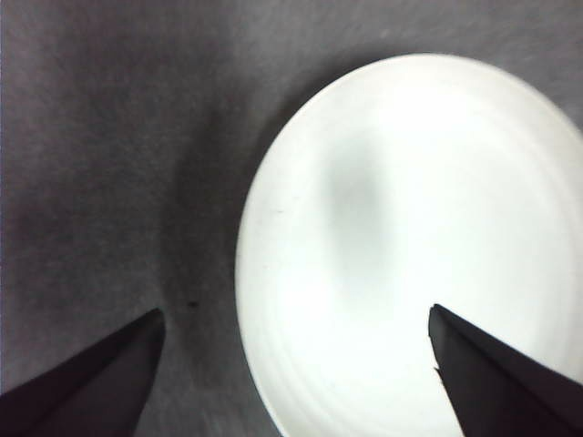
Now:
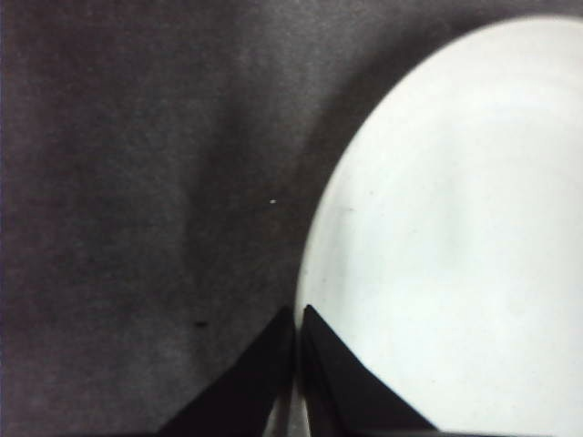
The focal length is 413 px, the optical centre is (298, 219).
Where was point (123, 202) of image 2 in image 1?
[134, 211]
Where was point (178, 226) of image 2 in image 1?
[175, 228]
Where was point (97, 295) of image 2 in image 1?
[113, 281]
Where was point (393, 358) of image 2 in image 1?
[345, 331]
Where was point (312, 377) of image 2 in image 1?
on the gripper
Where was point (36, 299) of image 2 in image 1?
[68, 283]
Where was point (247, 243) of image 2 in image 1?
[228, 241]
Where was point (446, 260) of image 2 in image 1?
[387, 255]
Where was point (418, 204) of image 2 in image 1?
[362, 210]
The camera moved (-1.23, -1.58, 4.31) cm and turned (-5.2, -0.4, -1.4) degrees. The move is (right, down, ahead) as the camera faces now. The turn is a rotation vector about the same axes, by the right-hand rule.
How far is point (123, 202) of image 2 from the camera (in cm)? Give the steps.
Match in image 1: (134, 211)
Lens distortion: small
Without the rotation = (134, 211) rotated by (5.2, 0.4, 1.4) degrees = (137, 169)
Shift in y = 169 − 202 = -33 px
Pixels from centre = 169 − 219 = -50 px
Depth = (focal length × move down − pixels from centre × move ahead) ÷ shift = (413 × (-1.58) − (-50) × 4.31) ÷ (-33) = (-652.54 − (-215.5)) ÷ (-33) = -437.04 ÷ (-33) = 13.2 cm
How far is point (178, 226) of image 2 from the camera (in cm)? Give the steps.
Match in image 1: (175, 228)
Lens distortion: small
Without the rotation = (175, 228) rotated by (5.2, 0.4, 1.4) degrees = (178, 188)
Shift in y = 188 − 226 = -38 px
Pixels from centre = 188 − 219 = -31 px
Depth = (focal length × move down − pixels from centre × move ahead) ÷ shift = (413 × (-1.58) − (-31) × 4.31) ÷ (-38) = (-652.54 − (-133.61)) ÷ (-38) = -518.93 ÷ (-38) = 13.7 cm
